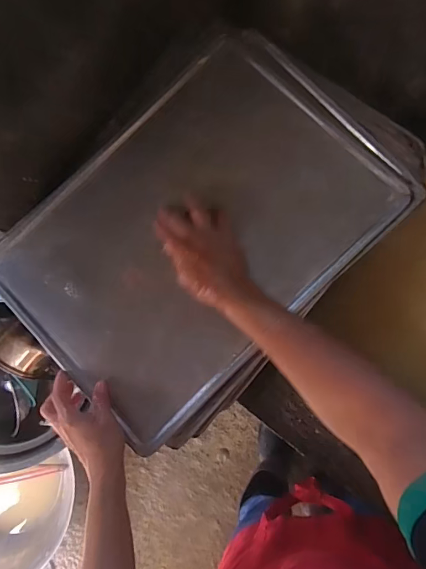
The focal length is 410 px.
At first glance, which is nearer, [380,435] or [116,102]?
[380,435]

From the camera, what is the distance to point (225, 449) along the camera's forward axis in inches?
48.59

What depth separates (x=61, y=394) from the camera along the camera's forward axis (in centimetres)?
49.2

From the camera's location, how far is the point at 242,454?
1225 mm

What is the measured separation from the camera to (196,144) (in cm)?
53.7

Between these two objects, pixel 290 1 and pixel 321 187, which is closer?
pixel 321 187

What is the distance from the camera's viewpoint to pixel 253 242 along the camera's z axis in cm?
51.1

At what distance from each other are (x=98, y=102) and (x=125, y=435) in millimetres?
426

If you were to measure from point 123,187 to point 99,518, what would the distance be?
383 mm

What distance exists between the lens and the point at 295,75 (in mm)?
548

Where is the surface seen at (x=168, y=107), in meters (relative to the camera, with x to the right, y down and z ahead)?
(-0.058, -0.230, 0.551)

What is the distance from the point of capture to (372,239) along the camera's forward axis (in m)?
0.488

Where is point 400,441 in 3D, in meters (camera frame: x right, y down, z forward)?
(0.143, 0.119, 0.306)

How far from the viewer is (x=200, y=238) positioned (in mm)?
487

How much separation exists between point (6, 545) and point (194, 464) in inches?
26.32

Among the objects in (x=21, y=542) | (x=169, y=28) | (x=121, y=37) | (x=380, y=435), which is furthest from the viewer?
(x=21, y=542)

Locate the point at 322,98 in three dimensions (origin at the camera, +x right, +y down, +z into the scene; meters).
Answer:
(0.144, -0.242, 0.544)

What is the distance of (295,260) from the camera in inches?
20.00

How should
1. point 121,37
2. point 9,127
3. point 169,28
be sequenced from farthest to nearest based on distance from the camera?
point 169,28
point 121,37
point 9,127

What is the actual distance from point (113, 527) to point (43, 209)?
15.39 inches

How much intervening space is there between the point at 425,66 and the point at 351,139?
0.181 m

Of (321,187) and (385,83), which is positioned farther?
(385,83)

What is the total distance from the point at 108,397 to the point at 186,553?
3.180ft
